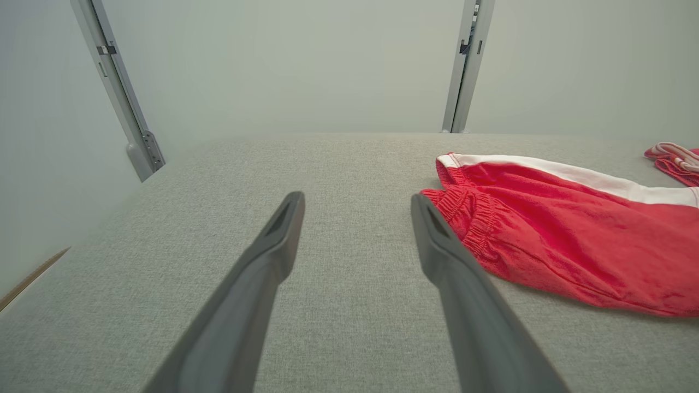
[request] how far away is the spot at pixel (265,142) from the camera in this shot
Options: 220.0 centimetres | 46.9 centimetres | 21.7 centimetres | 101.6 centimetres
[reply] 46.9 centimetres
[request] how far away is the spot at pixel (124,129) from the camera in this shot
Options: 75.1 centimetres | 145.7 centimetres | 282.6 centimetres | 548.2 centimetres
[reply] 75.1 centimetres
[request] how far away is the spot at pixel (55,40) from the camera in this shot
Options: 52.9 centimetres | 95.4 centimetres | 29.3 centimetres
[reply] 52.9 centimetres
[request] how far away is the spot at pixel (277,52) from the camera in this shot
Options: 76.2 centimetres | 214.2 centimetres | 127.8 centimetres
[reply] 76.2 centimetres
